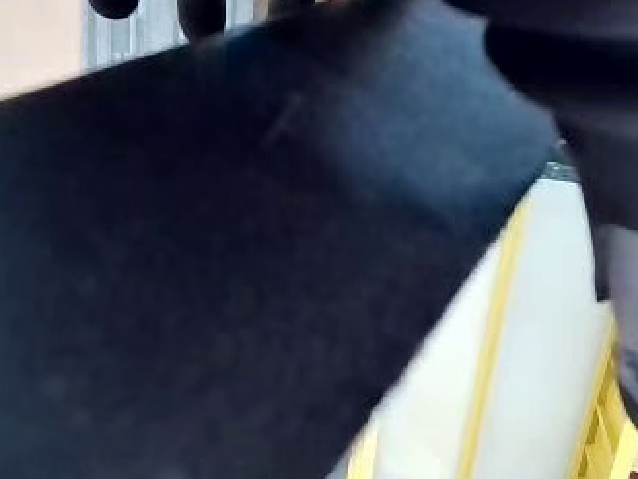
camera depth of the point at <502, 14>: 6.4 centimetres
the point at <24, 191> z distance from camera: 7.8 centimetres
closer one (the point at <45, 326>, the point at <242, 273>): the point at <45, 326>
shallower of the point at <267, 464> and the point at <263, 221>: the point at <267, 464>
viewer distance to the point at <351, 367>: 7.7 centimetres
